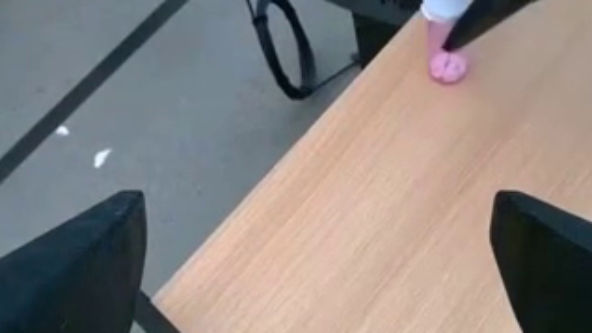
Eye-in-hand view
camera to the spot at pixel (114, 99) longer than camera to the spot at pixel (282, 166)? yes
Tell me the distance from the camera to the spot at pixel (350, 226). 32 centimetres
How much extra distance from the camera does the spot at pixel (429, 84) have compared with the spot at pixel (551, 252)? 26 centimetres
